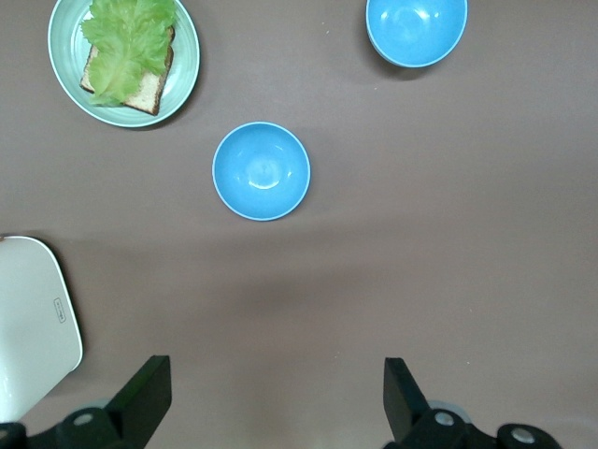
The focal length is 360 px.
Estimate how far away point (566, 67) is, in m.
0.535
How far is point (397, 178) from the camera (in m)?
0.558
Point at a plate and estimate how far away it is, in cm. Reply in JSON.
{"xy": [69, 47], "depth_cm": 49.6}
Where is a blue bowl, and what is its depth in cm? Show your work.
Pixel: (260, 167)
Edge pixels: (261, 122), (261, 220)
Apparent span = 220 - 122 = 98 px
Real span ≈ 13.6 cm
Distance = focal length · real span / apparent span = 360 · 13.6 / 98 = 50.0 cm
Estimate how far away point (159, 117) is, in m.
0.507
